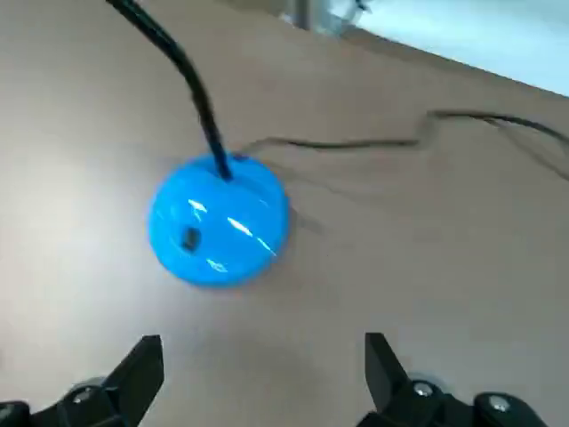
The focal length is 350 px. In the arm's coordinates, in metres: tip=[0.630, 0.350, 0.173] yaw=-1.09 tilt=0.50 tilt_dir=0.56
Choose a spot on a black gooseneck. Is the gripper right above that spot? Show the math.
Black gooseneck: pixel (181, 63)
Spot straight below the gripper: (285, 344)
Error right in the image ≈ -0.058 m
Error up in the image ≈ 0.167 m
Image right, in the arm's axes = (cos(yaw), sin(yaw)) = (cos(-1.09), sin(-1.09)) = (0.462, -0.887)
Image up, in the arm's axes = (-sin(yaw), cos(yaw)) = (0.887, 0.462)
Move = error right × image right + error up × image up = -0.058 × (0.462, -0.887) + 0.167 × (0.887, 0.462) = (0.121, 0.129) m
Target = tip + move = (0.630, 0.350) + (0.121, 0.129) = (0.751, 0.479) m
Length of the move = √(0.121² + 0.129²) = 0.177 m
Lined up (within 0.02 m)? 0.177 ≥ 0.02, so no
